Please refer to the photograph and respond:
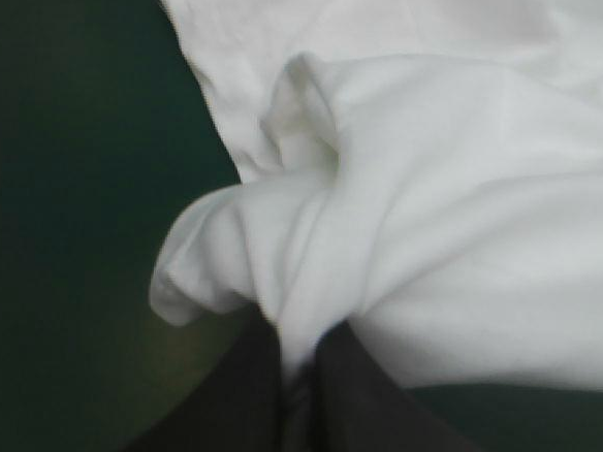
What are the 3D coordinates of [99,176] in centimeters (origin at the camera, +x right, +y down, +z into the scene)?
(-11.5, -2.8, 28.9)

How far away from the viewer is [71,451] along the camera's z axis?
0.296 meters

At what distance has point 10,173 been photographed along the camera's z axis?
298mm

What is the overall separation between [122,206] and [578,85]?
0.242 m

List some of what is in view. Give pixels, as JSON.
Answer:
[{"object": "T-shirt", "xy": [435, 199]}]

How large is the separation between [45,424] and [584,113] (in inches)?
12.75

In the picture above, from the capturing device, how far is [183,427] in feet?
0.225

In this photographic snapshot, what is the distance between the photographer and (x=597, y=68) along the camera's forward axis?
241 mm

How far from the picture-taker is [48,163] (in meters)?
0.294

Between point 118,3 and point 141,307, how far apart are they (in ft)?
0.563

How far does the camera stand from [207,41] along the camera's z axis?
0.271 metres

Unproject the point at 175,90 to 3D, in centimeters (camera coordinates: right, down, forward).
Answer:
(-7.0, -7.6, 28.0)

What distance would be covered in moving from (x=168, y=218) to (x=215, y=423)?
0.224m

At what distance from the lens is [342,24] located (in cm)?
26.1

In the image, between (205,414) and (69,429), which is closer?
(205,414)

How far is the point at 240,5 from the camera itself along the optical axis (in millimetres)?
267

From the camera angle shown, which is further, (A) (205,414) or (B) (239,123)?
(B) (239,123)
